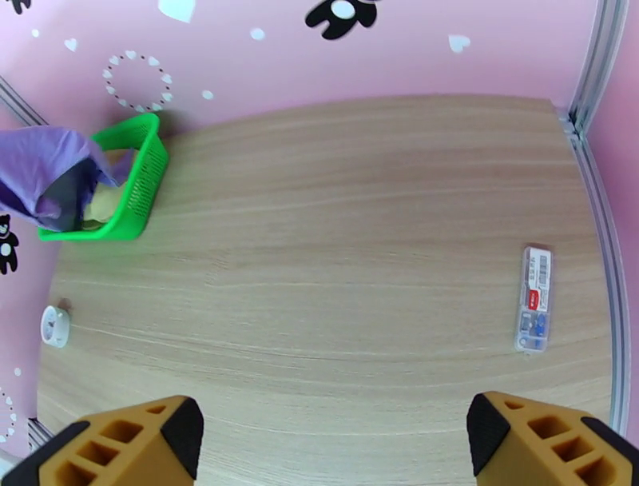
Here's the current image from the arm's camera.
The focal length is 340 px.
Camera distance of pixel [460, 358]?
34.7 centimeters
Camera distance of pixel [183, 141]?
61.2 centimeters
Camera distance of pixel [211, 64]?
47.6 centimeters
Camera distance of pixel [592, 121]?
40.4 centimeters
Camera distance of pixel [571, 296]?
33.3 centimeters
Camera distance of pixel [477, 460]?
8.0 centimeters
